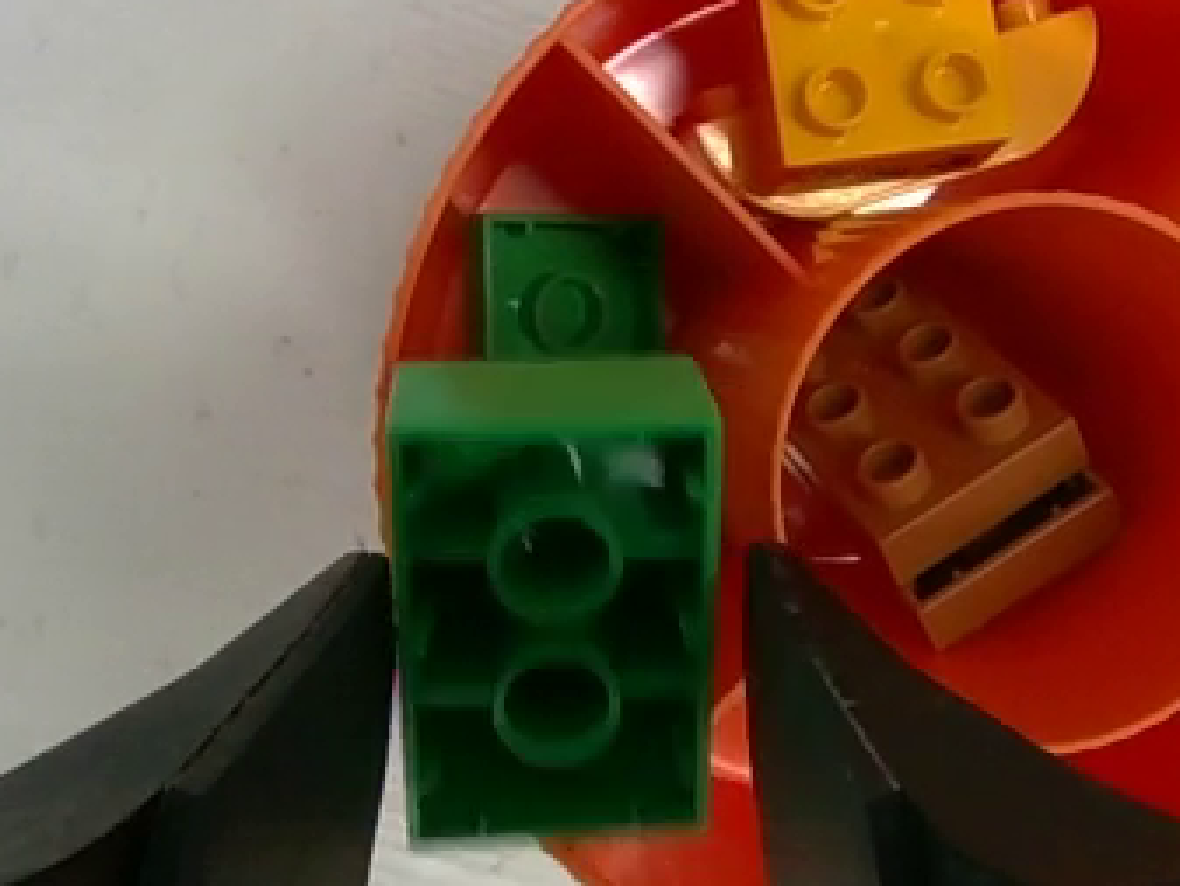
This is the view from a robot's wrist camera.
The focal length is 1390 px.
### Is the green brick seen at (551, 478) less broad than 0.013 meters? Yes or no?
no

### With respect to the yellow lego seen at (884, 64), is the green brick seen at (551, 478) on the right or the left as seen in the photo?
left

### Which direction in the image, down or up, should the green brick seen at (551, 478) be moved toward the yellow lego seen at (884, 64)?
up

